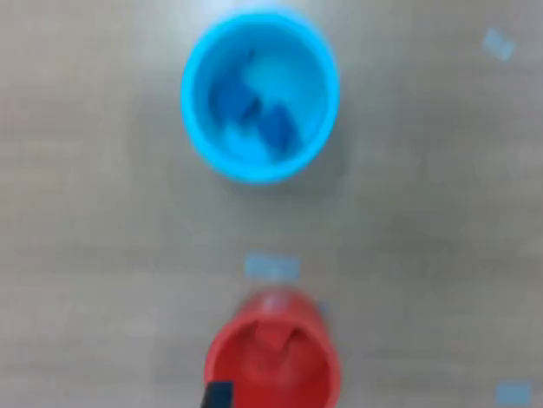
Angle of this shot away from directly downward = 11°
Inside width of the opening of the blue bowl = 91 millimeters
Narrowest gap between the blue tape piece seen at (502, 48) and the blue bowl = 113 millimeters
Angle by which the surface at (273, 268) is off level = 0°
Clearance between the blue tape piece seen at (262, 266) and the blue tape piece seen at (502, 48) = 208 millimeters
